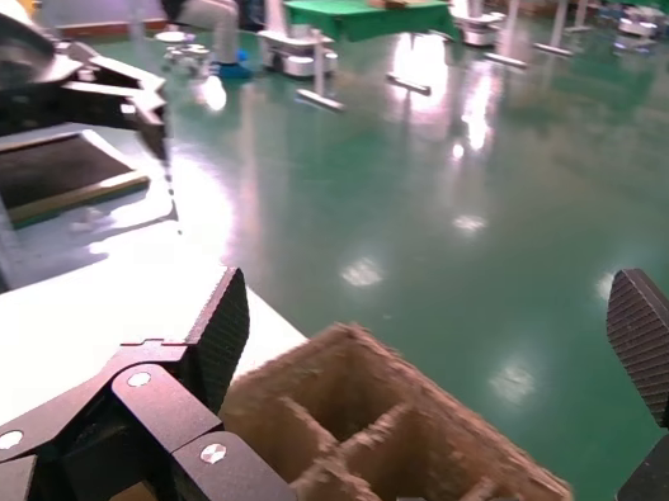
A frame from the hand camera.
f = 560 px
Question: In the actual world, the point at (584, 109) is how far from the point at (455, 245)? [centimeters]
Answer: 235.4 cm

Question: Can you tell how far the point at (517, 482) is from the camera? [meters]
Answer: Somewhere near 0.411 m.

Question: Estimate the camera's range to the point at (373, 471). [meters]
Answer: It's about 0.477 m away.

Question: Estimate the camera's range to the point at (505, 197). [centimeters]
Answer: It's roughly 291.3 cm from the lens.

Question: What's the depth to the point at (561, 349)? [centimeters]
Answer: 193.8 cm or so.

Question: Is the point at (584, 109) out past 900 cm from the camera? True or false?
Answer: False

